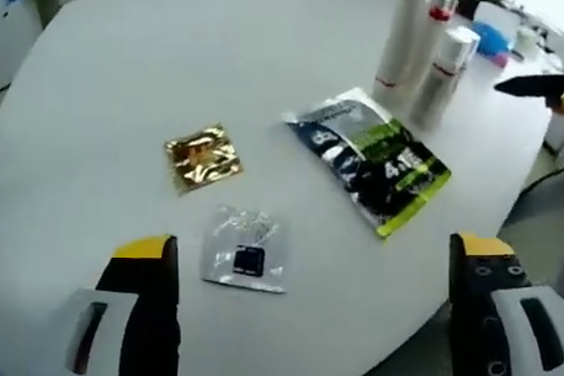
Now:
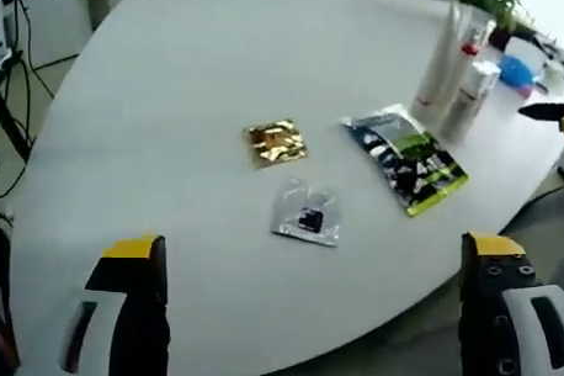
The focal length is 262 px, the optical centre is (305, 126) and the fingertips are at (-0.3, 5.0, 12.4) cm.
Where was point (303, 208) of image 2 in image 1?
[238, 246]
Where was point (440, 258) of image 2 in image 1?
[423, 288]
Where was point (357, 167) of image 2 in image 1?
[308, 177]
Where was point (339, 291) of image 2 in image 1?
[295, 349]
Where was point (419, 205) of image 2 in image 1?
[392, 220]
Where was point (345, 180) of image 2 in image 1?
[293, 197]
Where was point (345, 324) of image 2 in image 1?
out of view
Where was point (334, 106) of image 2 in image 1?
[278, 100]
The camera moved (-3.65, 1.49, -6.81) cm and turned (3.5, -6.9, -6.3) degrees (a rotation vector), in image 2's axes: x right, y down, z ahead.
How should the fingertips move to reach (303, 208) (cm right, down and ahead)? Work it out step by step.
In image 1: (238, 246)
Lens distortion: too large to triangulate
Estimated depth ≈ 24.5 cm
Right of the camera ≈ -0.2 cm
Down from the camera ≈ 7.9 cm
Offset = (right, down, depth) - fingertips = (-0.2, 7.9, 24.5) - (-0.3, 5.0, 12.4) = (0.1, 2.9, 12.1) cm
Between the fingers? no
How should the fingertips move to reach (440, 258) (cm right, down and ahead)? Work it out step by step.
In image 1: (423, 288)
Lens distortion: too large to triangulate
Estimated depth ≈ 21.3 cm
Right of the camera ≈ 13.5 cm
Down from the camera ≈ 13.2 cm
Offset = (right, down, depth) - fingertips = (13.5, 13.2, 21.3) - (-0.3, 5.0, 12.4) = (13.8, 8.2, 8.9) cm
Between the fingers? no
